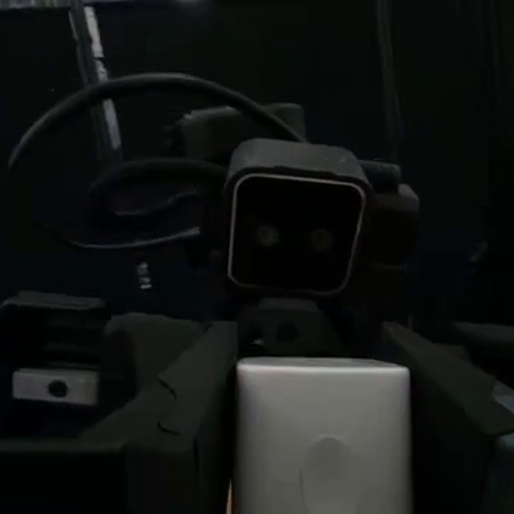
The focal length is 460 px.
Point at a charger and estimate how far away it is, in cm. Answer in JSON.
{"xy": [323, 437], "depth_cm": 7.7}
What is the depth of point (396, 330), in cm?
9.9
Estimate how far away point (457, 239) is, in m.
0.603
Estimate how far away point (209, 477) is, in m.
0.068
